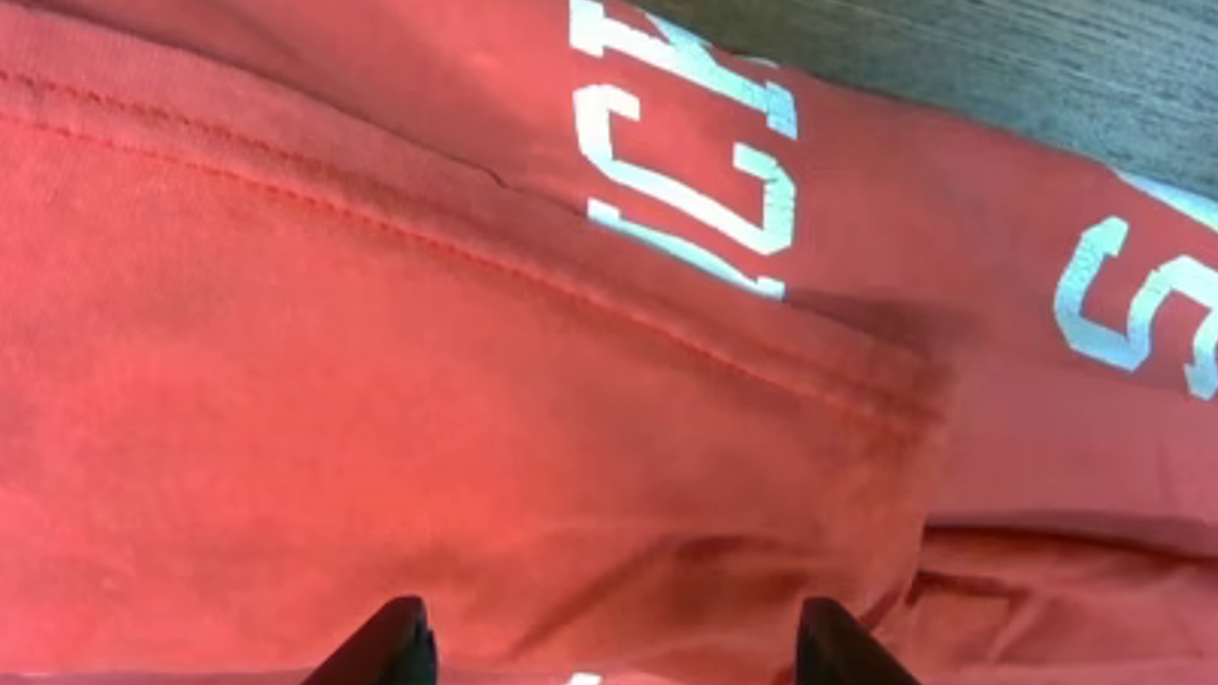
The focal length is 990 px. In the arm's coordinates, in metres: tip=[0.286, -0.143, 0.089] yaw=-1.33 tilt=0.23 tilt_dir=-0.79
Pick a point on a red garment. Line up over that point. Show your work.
Red garment: pixel (219, 231)
Where the gripper would land: (522, 338)
Offset right in the picture ≈ -0.048 m
Offset up in the picture ≈ 0.021 m
Picture right, in the arm's axes = (cos(yaw), sin(yaw)) = (cos(-1.33), sin(-1.33)) = (0.238, -0.971)
Picture up, in the arm's axes = (-sin(yaw), cos(yaw)) = (0.971, 0.238)
Move = offset right × picture right + offset up × picture up = -0.048 × (0.238, -0.971) + 0.021 × (0.971, 0.238) = (0.009, 0.052) m
Target = tip + move = (0.286, -0.143) + (0.009, 0.052) = (0.295, -0.091) m
Length of the move = √(0.009² + 0.052²) = 0.053 m
Lined up before the move (within 0.02 m)? 0.053 ≥ 0.02, so no
